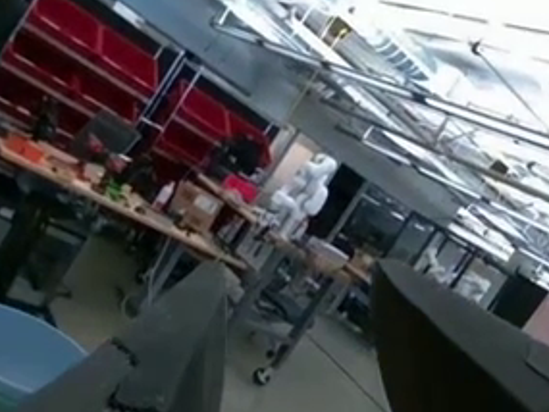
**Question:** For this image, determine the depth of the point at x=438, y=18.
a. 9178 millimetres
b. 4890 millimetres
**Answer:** b

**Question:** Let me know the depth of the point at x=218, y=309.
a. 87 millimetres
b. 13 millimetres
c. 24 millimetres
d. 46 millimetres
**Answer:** a

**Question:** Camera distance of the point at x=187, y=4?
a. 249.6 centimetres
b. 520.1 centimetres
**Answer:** b

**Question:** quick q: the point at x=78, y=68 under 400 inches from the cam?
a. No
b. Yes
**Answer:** b

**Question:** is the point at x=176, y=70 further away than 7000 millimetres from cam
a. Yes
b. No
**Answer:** b

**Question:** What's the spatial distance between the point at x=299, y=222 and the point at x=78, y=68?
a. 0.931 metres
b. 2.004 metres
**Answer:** b

